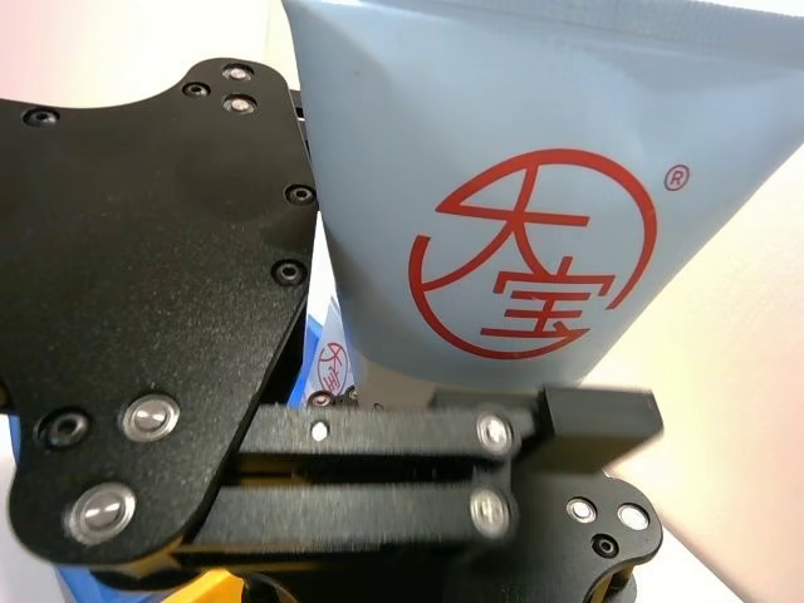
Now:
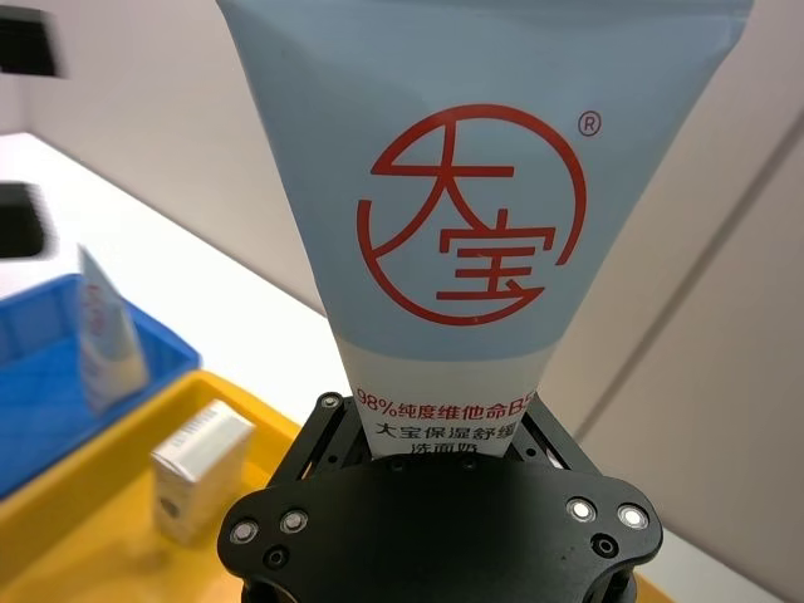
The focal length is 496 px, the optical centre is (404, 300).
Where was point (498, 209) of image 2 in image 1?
moved
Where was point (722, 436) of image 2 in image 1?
out of view
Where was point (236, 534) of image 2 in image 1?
on the gripper
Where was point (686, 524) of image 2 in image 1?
out of view
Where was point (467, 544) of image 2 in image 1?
moved
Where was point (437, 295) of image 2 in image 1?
moved
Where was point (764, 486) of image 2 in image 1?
out of view
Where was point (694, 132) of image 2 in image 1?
out of view
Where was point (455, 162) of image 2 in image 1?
moved
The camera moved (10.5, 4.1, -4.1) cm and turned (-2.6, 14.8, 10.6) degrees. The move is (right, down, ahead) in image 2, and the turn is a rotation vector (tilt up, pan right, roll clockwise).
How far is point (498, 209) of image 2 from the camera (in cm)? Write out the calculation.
Same point in image 1: it moved, so can't triangulate
Estimated depth ≈ 7.5 cm
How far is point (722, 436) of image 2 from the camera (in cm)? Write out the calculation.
Same point in image 1: out of view, so can't triangulate
Estimated depth ≈ 42.5 cm
